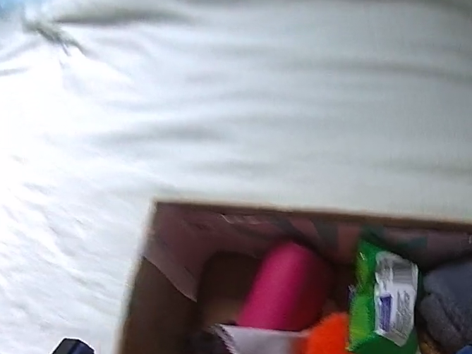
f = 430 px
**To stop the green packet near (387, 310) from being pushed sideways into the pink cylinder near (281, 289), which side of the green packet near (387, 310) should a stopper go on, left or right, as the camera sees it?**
left

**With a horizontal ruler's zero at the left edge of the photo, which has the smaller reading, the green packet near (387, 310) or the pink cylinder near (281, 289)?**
the pink cylinder

